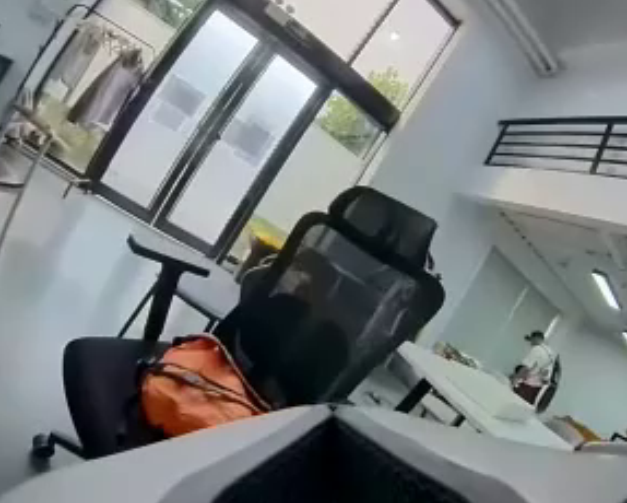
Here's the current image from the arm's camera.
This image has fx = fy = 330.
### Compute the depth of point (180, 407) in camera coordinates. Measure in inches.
approx. 20.7 inches

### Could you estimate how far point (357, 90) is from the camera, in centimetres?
approx. 334.0 centimetres

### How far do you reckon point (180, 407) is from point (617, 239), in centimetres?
approx. 363.6 centimetres

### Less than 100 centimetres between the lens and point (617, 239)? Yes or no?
no

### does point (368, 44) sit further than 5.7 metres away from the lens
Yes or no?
no

